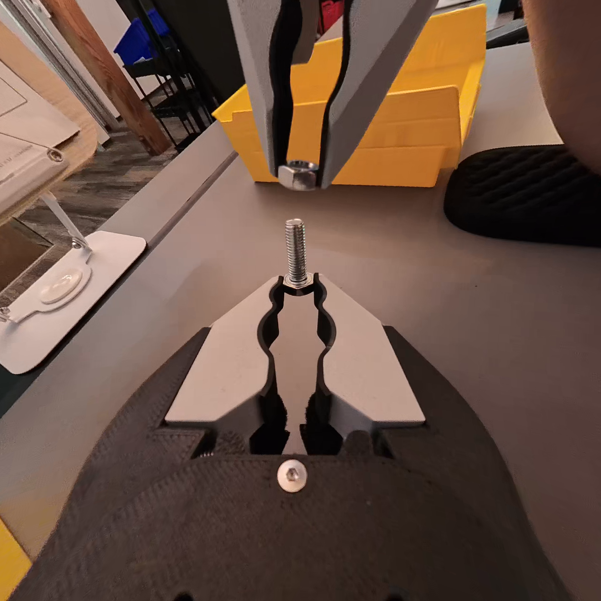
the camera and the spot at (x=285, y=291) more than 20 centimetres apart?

no

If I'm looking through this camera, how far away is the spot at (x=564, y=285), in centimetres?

19.8 centimetres

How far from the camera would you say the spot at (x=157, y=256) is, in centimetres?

36.0 centimetres

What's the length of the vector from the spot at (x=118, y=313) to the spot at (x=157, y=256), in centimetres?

9.4 centimetres

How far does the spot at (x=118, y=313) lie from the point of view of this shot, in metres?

0.314 metres

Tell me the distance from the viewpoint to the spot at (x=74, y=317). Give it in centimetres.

32.3 centimetres

